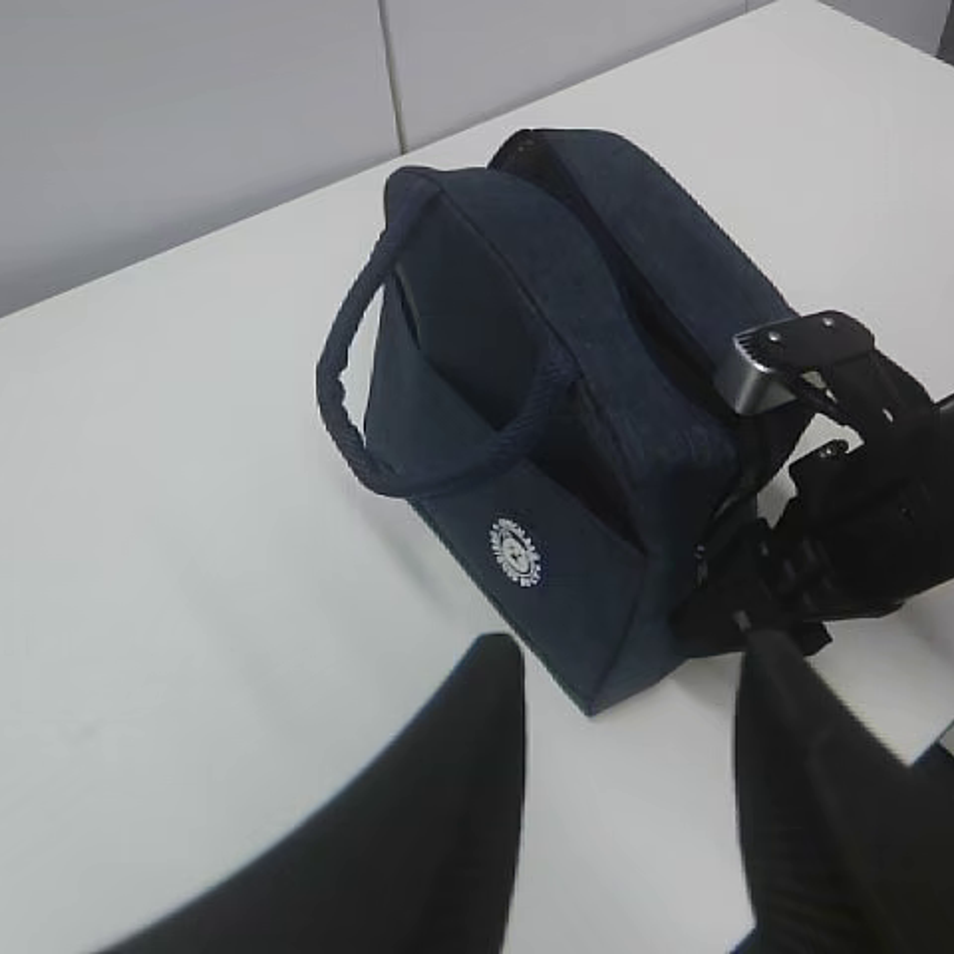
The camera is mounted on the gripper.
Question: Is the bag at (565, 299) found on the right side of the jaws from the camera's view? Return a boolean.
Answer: false

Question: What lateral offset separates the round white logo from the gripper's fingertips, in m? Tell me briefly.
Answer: Looks like 0.046 m left.

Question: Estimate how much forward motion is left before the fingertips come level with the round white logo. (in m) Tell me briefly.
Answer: 0.288 m from the fingertips.

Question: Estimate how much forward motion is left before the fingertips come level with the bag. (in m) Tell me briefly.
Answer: About 0.256 m.

